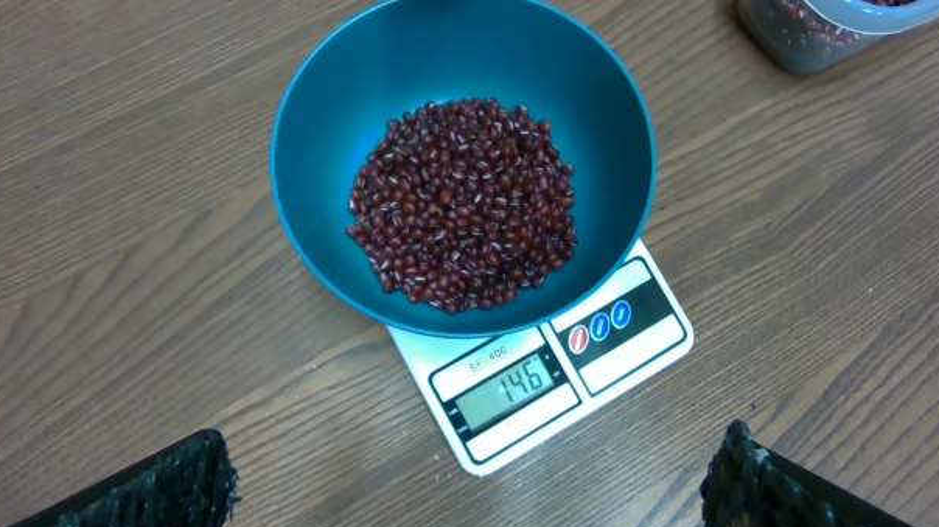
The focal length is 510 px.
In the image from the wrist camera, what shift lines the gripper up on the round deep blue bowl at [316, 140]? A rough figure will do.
8 cm to the left / 3 cm up.
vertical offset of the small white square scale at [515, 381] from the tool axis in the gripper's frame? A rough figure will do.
10 cm down.
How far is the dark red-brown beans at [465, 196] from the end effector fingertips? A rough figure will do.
About 18 cm.
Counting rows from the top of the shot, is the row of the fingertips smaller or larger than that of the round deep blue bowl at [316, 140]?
Larger.
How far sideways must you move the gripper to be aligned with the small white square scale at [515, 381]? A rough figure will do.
2 cm to the right.
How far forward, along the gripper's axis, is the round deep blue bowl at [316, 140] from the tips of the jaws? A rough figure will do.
About 18 cm.
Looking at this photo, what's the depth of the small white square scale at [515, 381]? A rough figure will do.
About 28 cm.
